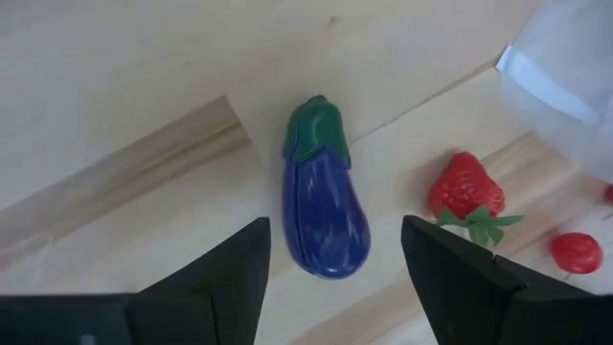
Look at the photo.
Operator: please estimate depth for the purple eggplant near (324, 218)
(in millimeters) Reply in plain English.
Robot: 116mm from the camera.
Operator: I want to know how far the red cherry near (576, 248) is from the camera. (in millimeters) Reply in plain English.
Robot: Estimated at 187mm.
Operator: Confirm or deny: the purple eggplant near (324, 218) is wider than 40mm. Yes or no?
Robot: no
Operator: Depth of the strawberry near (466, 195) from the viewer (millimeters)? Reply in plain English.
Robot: About 139mm.
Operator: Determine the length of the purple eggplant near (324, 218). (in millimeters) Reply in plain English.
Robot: It's about 68mm long.
